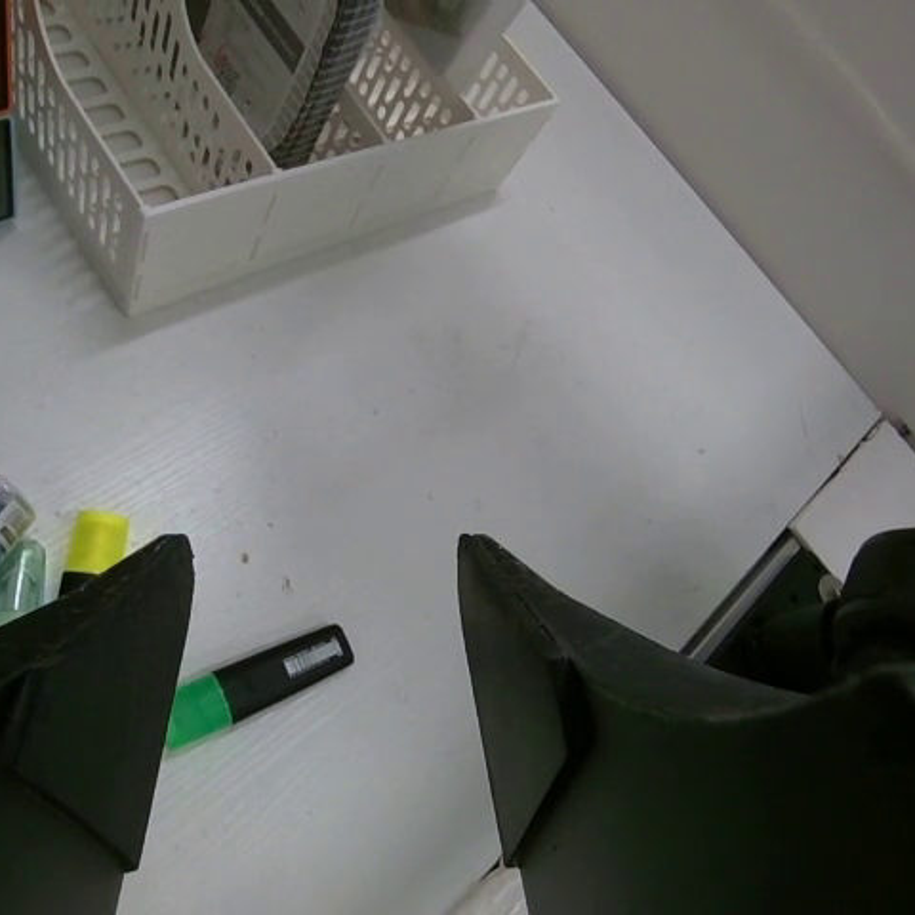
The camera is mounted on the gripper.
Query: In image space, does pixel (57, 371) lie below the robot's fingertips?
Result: No.
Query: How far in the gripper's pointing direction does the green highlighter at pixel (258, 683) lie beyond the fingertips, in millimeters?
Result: Around 67mm forward.
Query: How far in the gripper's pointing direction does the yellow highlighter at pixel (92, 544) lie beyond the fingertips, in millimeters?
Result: Around 117mm forward.
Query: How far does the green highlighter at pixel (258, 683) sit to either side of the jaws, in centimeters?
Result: From here, 3.8cm to the left.
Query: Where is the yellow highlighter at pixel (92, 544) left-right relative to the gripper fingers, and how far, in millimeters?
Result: Estimate: 118mm to the left.
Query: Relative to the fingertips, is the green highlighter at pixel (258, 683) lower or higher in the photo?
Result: The green highlighter at pixel (258, 683) is lower in the photo.
